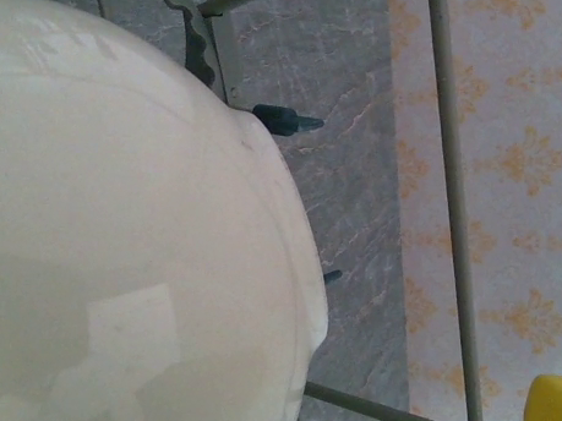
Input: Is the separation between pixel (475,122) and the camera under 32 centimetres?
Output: no
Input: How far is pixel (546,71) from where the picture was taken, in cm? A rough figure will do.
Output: 38 centimetres
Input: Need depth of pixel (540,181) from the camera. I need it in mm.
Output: 396 millimetres
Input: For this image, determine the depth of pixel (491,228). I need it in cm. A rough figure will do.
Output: 43 centimetres
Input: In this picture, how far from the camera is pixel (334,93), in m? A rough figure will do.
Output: 0.35 metres
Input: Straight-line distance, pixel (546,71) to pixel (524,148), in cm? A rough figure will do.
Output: 7 centimetres
